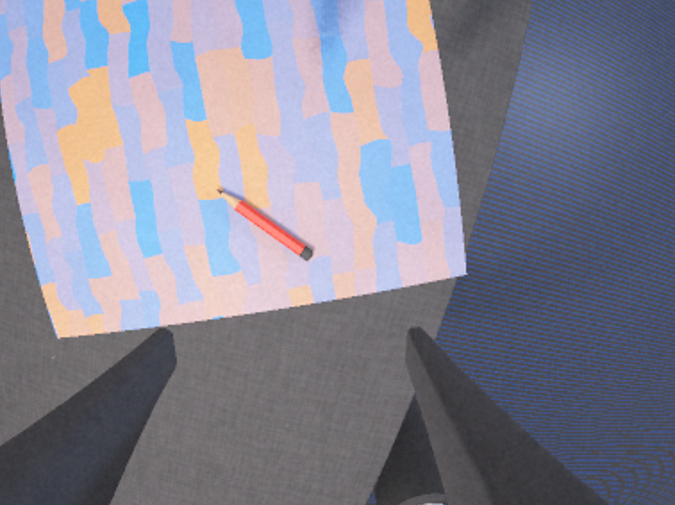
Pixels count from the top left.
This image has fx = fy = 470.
Left or right of the gripper: the pencil? -> Left.
Up or down from the gripper's aim in the wrist cam: how far to the point at (484,165)? Report lengths in millimetres. -> Up 32 mm.
Should you shift left or right to be lined up with the point at (484,165)? -> Right.
